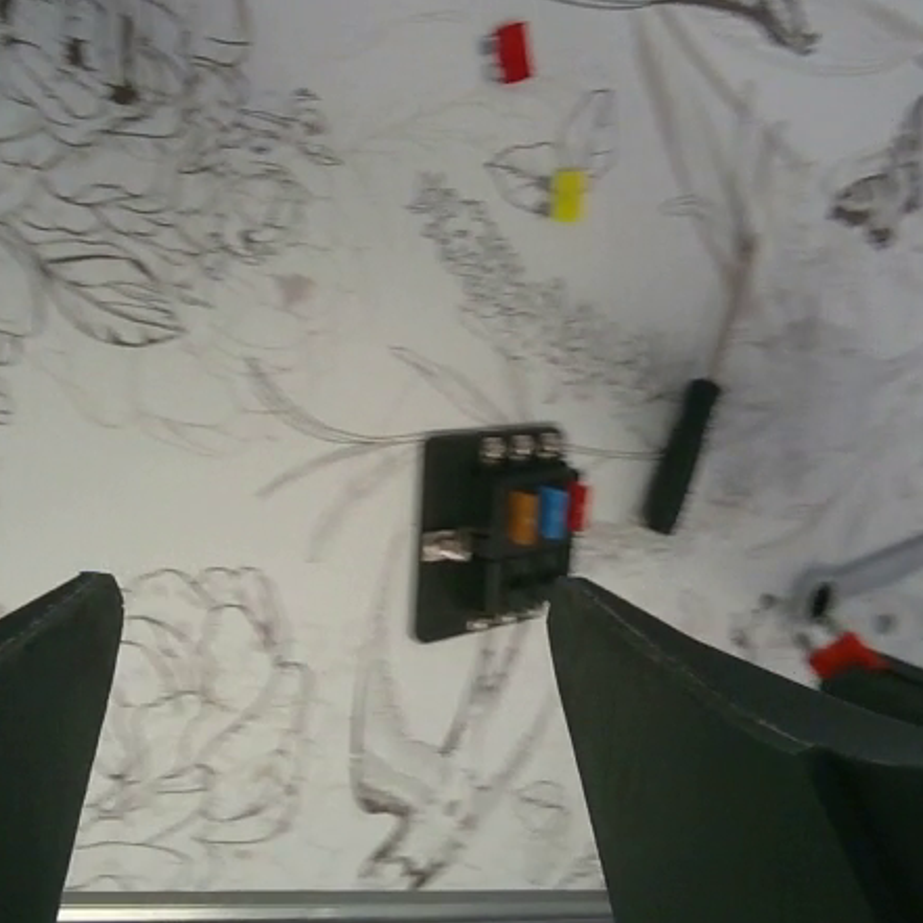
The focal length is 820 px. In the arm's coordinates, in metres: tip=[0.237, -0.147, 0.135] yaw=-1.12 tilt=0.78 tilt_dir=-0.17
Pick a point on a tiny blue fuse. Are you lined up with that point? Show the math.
Tiny blue fuse: at (553, 511)
Going straight down, the gripper lands at: (116, 455)
Gap right in the image ≈ 0.159 m
Gap up in the image ≈ -0.035 m
Image right, in the arm's axes = (cos(yaw), sin(yaw)) = (cos(-1.12), sin(-1.12)) = (0.436, -0.900)
Image up, in the arm's axes = (-sin(yaw), cos(yaw)) = (0.900, 0.436)
Move = gap right · image right + gap up · image up = 0.159 · (0.436, -0.900) + (-0.035) · (0.900, 0.436) = (0.038, -0.158) m
New position = tip + move = (0.237, -0.147) + (0.038, -0.158) = (0.275, -0.305) m
Distance to move = √(0.038² + (-0.158)²) = 0.163 m
Lined up (within 0.02 m)? 0.163 ≥ 0.02, so no
